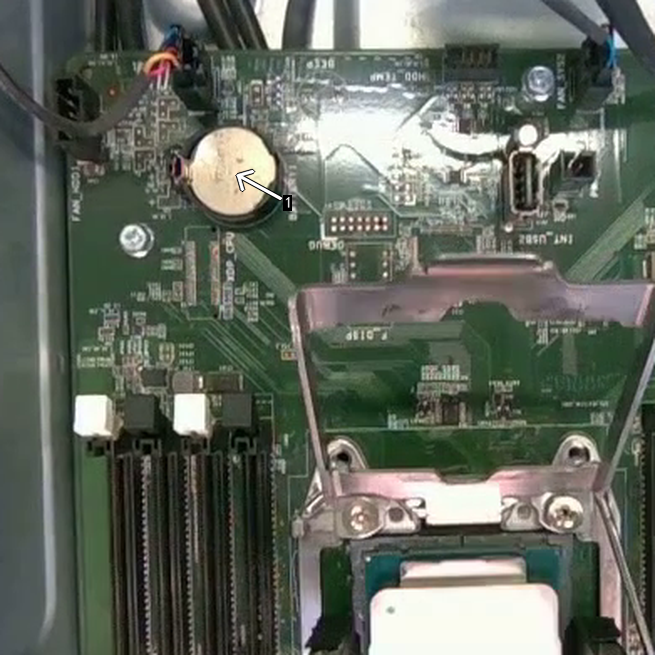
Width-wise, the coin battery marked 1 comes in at 21 millimetres.
